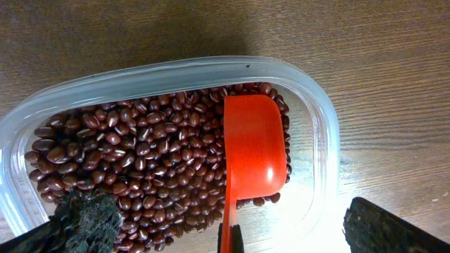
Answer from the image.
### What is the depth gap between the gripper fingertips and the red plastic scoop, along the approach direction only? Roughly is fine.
37 millimeters

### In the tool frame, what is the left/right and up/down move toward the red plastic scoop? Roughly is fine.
10 millimeters right; 10 millimeters up

